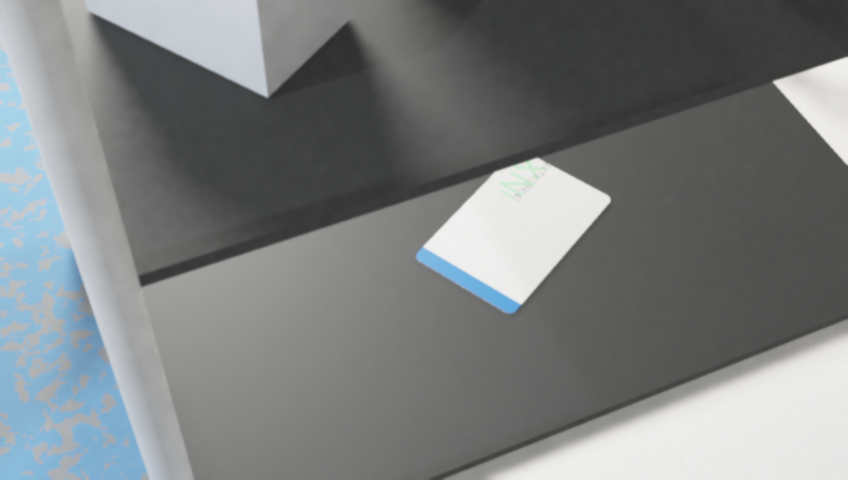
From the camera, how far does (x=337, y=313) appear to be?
1.757 ft

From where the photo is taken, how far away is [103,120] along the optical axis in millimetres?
360

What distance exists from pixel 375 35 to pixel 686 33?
0.099m

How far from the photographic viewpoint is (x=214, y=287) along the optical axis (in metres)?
0.544

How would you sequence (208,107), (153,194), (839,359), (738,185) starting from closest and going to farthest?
(153,194) → (208,107) → (839,359) → (738,185)

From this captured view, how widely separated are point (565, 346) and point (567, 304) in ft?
0.074

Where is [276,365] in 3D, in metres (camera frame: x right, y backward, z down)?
(-0.063, -0.518, 0.053)

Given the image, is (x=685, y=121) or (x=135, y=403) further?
(x=685, y=121)

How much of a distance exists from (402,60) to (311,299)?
18.7cm

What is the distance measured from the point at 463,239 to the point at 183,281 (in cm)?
12.9

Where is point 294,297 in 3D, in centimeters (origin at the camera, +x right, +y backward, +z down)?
(-5.8, -54.1, 2.6)

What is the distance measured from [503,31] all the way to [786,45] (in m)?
0.090

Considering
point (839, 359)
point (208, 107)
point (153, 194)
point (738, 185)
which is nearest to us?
point (153, 194)

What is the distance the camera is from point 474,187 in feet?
1.915

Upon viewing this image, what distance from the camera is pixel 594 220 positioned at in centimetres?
57.2

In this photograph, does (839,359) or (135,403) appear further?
(839,359)

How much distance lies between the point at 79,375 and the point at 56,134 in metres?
0.273

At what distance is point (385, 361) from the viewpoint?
520 mm

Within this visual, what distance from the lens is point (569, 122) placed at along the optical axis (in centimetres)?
36.2

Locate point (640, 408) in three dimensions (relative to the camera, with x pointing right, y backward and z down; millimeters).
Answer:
(91, -513, 71)

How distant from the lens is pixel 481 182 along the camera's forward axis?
58.6cm

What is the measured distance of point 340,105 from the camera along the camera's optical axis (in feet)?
1.197
